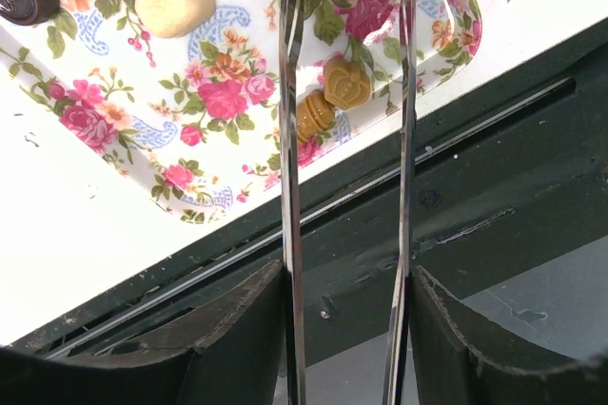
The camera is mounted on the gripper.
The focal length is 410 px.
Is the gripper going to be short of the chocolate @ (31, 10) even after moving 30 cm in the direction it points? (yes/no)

no

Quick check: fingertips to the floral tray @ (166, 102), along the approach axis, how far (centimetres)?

11.6 cm

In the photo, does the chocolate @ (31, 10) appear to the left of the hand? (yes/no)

yes

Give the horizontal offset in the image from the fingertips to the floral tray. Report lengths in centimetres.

left: 10.6 cm

